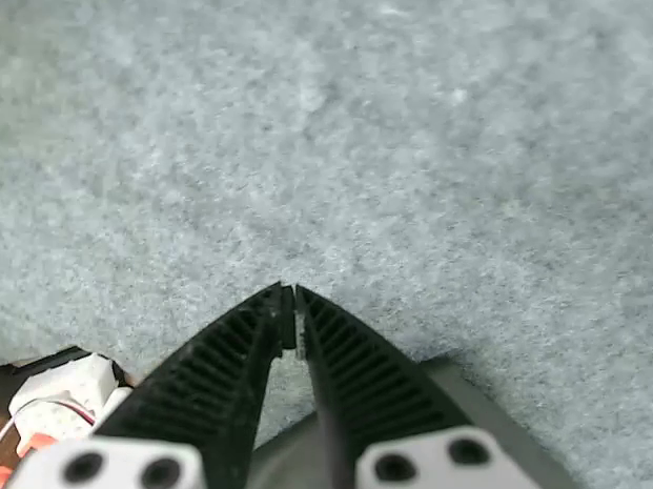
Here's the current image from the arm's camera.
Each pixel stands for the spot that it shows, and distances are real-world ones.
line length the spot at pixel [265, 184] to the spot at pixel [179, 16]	2.5 inches
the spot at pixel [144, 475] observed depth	2.9 inches
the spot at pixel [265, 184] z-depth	7.1 inches
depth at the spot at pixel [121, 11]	6.0 inches
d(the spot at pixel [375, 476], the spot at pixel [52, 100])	6.6 inches
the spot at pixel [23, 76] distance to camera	6.6 inches
